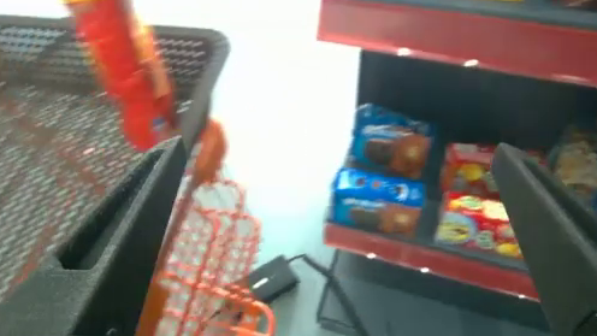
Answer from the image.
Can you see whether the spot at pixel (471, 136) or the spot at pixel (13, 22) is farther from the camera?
The spot at pixel (471, 136)
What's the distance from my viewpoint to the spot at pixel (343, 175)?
About 61.2 cm
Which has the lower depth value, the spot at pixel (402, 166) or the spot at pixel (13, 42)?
The spot at pixel (13, 42)
